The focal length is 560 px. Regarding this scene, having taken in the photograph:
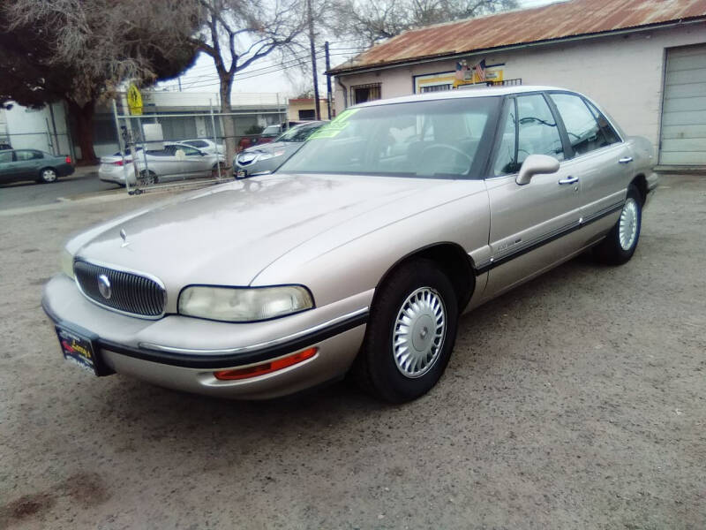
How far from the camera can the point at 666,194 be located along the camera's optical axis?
8555 mm

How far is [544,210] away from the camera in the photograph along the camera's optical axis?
11.5ft

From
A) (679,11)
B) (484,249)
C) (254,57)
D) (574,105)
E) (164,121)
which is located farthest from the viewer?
(164,121)

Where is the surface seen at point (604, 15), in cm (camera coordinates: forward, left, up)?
(1210, -547, 543)

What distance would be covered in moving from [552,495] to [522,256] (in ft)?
5.19

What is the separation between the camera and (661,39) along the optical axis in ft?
35.4

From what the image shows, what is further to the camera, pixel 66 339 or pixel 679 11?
pixel 679 11

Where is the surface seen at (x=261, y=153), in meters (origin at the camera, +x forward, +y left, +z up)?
(12.44, 2.05, 2.50)

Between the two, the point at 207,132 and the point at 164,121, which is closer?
the point at 207,132

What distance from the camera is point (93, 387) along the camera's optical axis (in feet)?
10.8

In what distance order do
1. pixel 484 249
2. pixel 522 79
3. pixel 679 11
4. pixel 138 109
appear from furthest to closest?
pixel 138 109
pixel 522 79
pixel 679 11
pixel 484 249

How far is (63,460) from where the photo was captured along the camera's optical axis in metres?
2.57

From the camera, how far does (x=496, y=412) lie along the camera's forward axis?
2.76m

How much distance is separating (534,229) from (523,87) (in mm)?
1059

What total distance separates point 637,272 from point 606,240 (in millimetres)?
394

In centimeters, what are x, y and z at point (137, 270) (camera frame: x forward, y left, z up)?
(243, 95, -3)

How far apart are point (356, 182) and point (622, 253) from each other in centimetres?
281

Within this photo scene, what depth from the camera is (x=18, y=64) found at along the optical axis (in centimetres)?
2448

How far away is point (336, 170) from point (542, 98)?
1.56m

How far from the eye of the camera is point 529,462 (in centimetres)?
236

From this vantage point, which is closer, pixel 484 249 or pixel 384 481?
pixel 384 481

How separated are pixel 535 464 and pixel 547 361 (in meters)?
1.02

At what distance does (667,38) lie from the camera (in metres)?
10.7
